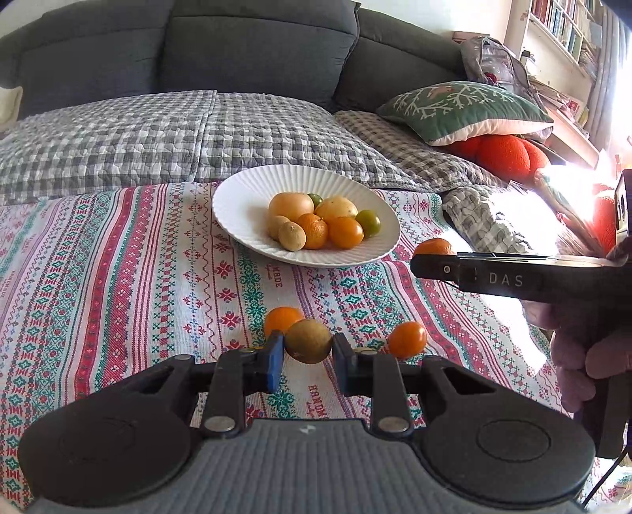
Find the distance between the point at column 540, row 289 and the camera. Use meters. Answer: 0.104 m
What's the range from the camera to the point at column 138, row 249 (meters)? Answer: 0.273 m
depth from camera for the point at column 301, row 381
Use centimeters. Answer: 20.8 cm
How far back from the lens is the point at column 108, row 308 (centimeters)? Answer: 21.0 cm
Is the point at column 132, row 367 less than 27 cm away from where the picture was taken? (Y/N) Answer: Y
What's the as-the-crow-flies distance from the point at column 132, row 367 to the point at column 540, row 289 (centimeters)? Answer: 25.7 cm
